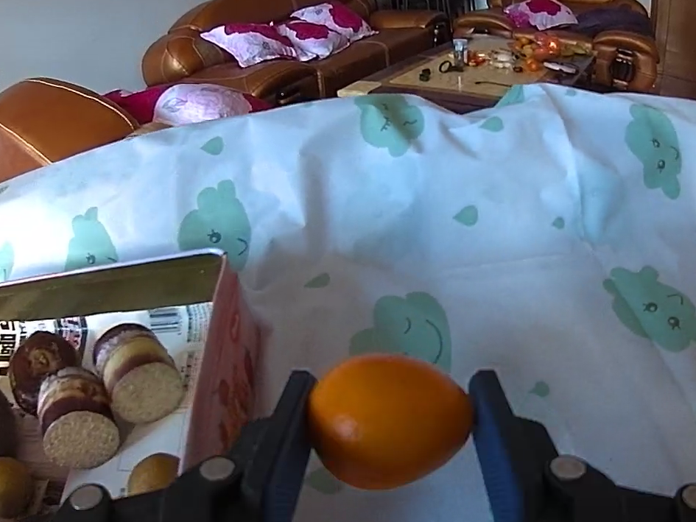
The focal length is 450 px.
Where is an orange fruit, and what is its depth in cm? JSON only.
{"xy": [387, 418], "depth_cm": 9.5}
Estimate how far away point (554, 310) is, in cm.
20.4
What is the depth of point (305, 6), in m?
2.643
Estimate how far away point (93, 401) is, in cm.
14.4
